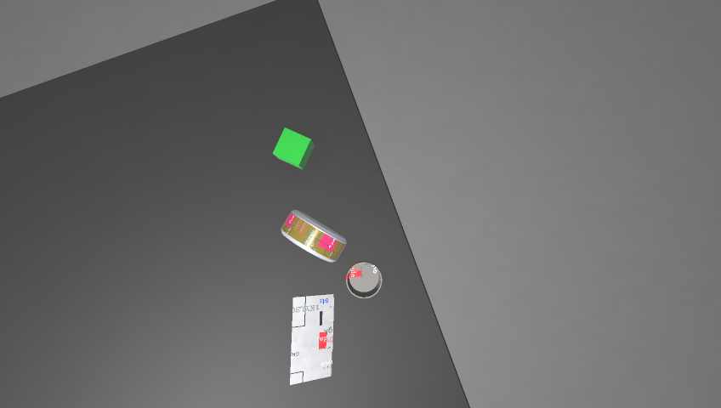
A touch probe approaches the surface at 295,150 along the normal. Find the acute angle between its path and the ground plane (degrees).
90 deg
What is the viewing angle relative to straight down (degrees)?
4 deg
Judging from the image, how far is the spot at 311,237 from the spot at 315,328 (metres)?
0.14 meters
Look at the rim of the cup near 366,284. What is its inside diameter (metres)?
0.05 meters
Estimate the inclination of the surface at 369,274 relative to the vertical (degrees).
90 deg
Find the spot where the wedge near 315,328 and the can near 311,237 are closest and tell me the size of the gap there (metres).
0.05 meters
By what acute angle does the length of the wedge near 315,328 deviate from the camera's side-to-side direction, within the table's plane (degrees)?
89 deg
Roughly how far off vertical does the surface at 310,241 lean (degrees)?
84 deg
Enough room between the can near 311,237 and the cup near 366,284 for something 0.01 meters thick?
Yes
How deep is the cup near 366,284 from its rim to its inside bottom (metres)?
0.03 meters
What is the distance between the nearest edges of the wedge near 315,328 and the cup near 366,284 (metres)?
0.03 meters
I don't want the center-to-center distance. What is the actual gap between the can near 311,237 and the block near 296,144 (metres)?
0.06 meters
